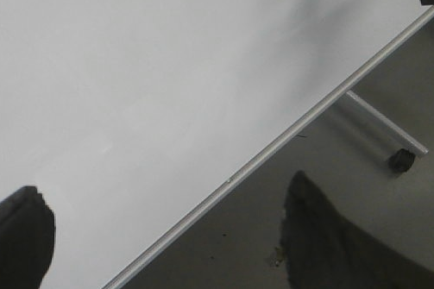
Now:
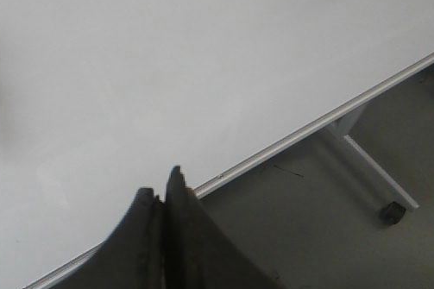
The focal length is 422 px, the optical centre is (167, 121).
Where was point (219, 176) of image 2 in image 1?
[227, 180]
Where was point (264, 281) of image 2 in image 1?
on the gripper
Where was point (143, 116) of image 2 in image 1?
[136, 139]
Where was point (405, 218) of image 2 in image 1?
[416, 164]
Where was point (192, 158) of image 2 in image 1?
[196, 169]
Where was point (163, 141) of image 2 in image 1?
[162, 160]
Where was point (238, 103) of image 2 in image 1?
[237, 102]
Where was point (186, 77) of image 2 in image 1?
[176, 87]
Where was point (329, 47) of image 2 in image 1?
[326, 20]
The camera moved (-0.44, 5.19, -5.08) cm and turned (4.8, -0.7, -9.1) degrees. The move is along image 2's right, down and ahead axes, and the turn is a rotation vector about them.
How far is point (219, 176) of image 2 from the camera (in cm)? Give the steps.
Same point in image 1: (227, 180)
Lens distortion: small
Corrected for the turn = (227, 180) rotated by (-4.8, 0.7, 9.1) degrees = (220, 226)
Disparity in y = 226 - 176 = 50 px
Pixels from centre = 226 - 121 = 105 px
Depth = (focal length · move down - pixels from centre · move ahead) / disparity = (422 · 5.19 - 105 · (-5.08)) / 50 = (2190.18 - (-533.4)) / 50 = 2723.58 / 50 = 54.5 cm
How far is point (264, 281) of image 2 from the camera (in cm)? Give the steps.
Same point in image 1: it moves with the camera, so can't triangulate
Depth ≈ 7.3 cm
